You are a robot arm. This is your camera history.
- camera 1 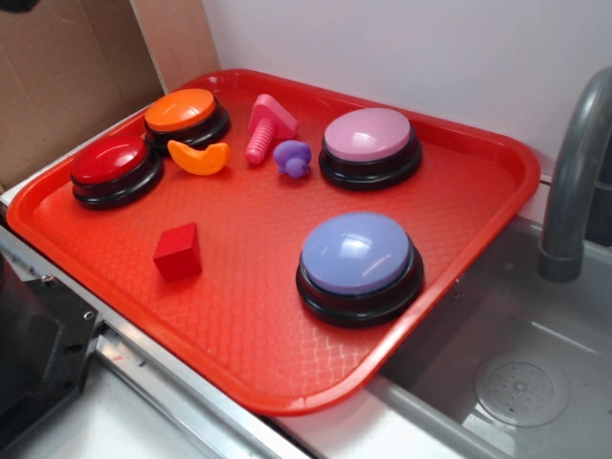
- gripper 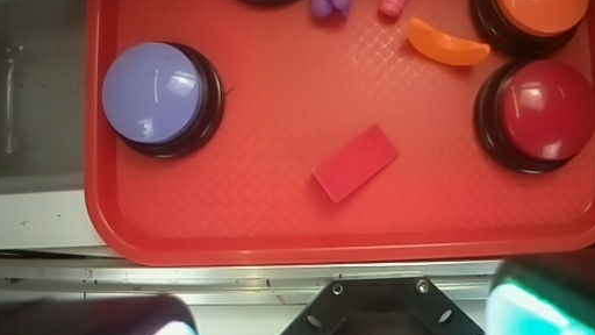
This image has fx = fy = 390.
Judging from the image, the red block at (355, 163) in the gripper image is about 6 cm long.
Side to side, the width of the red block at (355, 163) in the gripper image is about 3 cm.
